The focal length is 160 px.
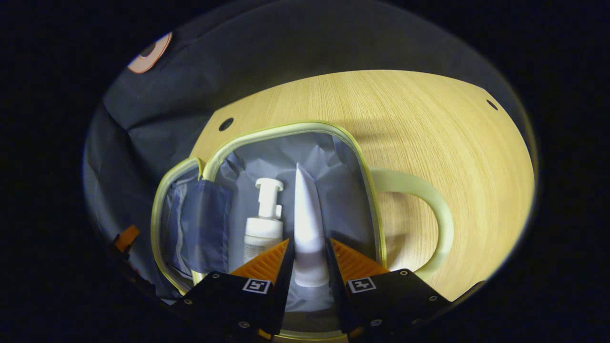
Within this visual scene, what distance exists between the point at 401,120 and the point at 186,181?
1.361ft

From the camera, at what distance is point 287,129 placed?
16.4 centimetres

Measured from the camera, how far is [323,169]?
0.604 feet

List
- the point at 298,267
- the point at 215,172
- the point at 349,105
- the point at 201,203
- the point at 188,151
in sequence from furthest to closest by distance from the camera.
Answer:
the point at 188,151, the point at 349,105, the point at 215,172, the point at 201,203, the point at 298,267

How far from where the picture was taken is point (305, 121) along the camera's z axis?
157mm

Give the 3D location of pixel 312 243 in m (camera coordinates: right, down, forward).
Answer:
(0.006, 0.075, 0.135)

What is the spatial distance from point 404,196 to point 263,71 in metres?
0.419

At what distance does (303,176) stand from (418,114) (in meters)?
0.233

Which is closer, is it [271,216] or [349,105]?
[271,216]

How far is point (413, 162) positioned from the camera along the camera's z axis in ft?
0.558

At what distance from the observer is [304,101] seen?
0.288 metres

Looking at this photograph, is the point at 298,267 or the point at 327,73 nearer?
the point at 298,267

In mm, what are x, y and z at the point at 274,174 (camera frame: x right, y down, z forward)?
(-44, -2, 211)

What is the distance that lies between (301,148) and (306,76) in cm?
29.5

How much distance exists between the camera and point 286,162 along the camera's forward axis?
20.0cm

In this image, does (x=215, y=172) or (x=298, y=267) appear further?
(x=215, y=172)

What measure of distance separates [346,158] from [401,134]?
11.7 centimetres

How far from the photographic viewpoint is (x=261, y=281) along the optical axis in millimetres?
66

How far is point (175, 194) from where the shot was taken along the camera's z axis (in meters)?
0.248

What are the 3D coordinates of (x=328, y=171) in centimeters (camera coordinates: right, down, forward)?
(2.6, -0.5, 18.0)

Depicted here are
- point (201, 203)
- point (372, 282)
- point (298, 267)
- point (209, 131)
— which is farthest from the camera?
point (209, 131)

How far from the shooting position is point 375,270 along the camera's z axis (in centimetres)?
7.8

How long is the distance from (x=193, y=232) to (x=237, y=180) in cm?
11.1
